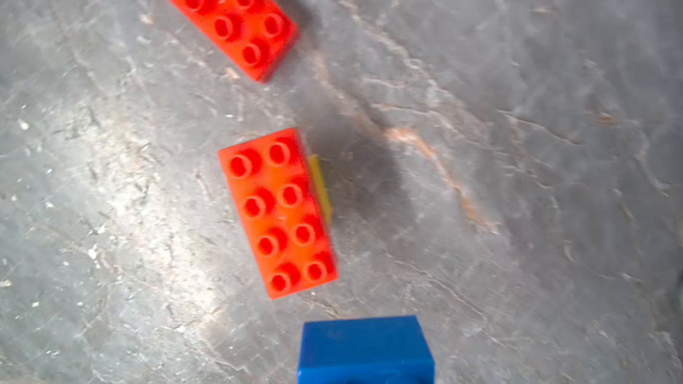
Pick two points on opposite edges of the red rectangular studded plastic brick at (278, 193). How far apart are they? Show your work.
Real size ≈ 6.3 cm
Opposite edges: (260, 138), (310, 288)
Size in the image = √((310 - 260)² + (288 - 138)²) = 158 px
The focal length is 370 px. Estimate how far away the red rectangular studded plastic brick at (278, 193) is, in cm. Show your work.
Distance = focal length · real size / size in the image = 370 · 6.3 / 158 = 14.8 cm
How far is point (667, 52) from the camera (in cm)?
20.3
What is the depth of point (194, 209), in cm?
21.0
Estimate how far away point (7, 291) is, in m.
0.22
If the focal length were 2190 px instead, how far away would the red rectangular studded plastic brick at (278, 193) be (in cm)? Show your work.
Distance = focal length · real size / size in the image = 2190 · 6.3 / 158 = 87.3 cm
